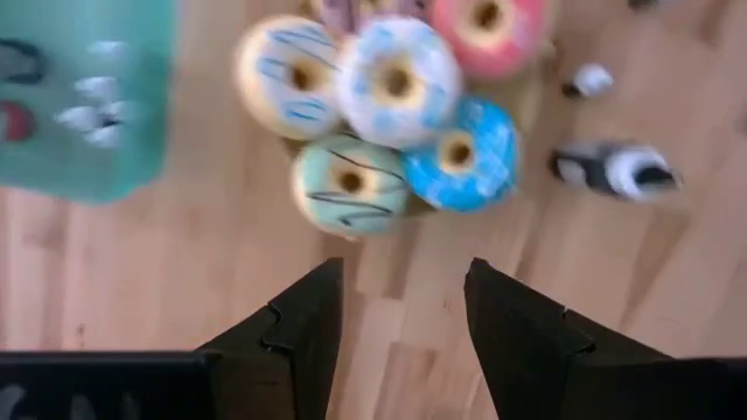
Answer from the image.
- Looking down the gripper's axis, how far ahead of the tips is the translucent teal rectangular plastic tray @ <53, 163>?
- Approx. 22.1 cm.
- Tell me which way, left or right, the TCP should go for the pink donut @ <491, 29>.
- Right.
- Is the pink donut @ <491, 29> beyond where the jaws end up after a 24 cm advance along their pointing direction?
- No.
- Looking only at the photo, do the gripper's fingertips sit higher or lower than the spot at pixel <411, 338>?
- Higher.
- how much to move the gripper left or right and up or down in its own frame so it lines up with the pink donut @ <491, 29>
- Right 6.8 cm / up 8.5 cm.
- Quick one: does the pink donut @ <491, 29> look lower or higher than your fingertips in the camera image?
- Higher.
